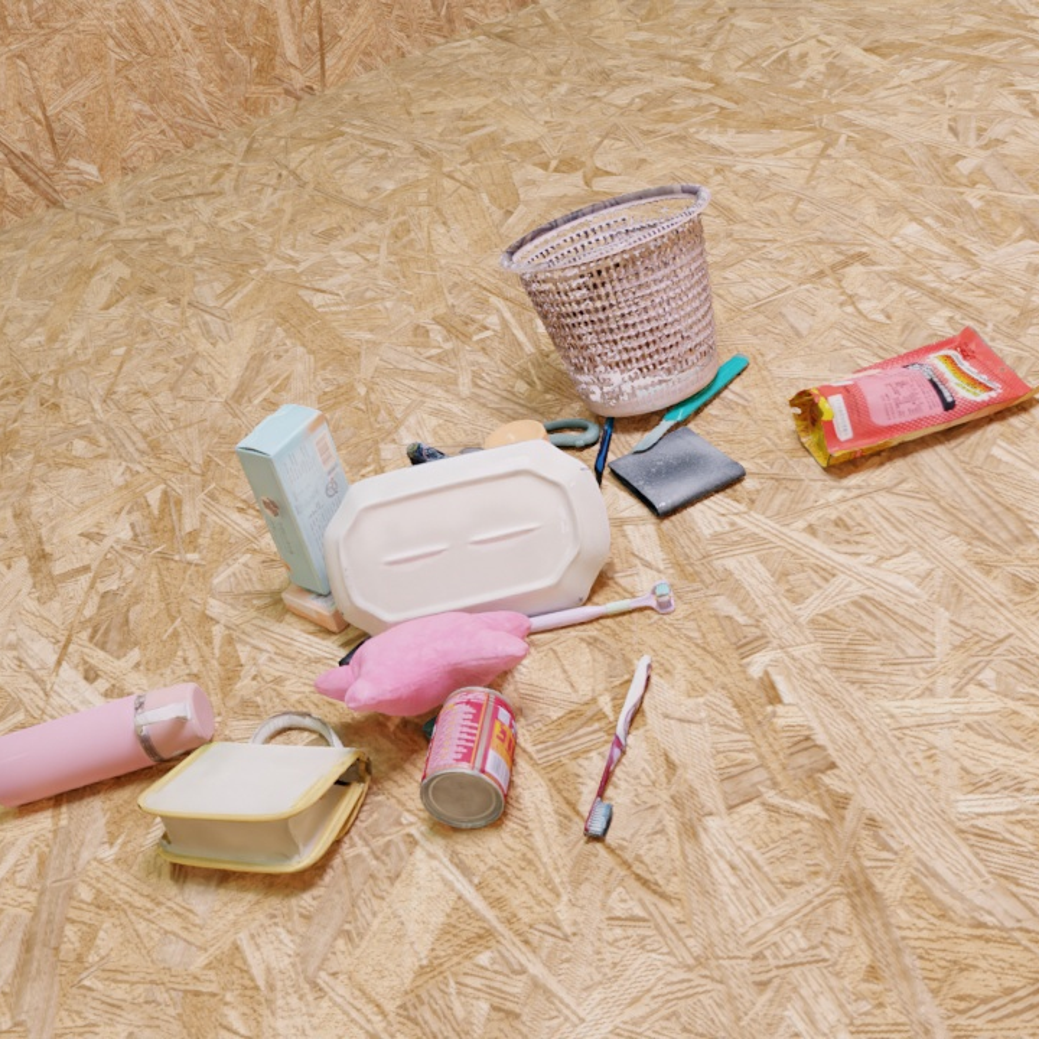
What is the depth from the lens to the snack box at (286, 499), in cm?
125.8
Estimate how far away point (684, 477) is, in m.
1.296
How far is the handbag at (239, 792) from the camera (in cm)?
109.0
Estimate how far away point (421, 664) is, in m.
1.084
